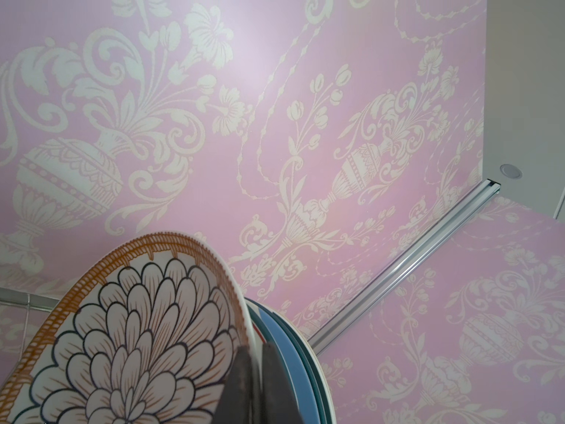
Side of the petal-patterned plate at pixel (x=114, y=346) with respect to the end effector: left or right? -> The answer is left.
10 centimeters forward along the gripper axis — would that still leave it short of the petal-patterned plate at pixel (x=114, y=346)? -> No
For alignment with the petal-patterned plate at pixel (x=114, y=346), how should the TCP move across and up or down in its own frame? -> The gripper should go 9.7 centimeters to the left and 6.7 centimeters down.
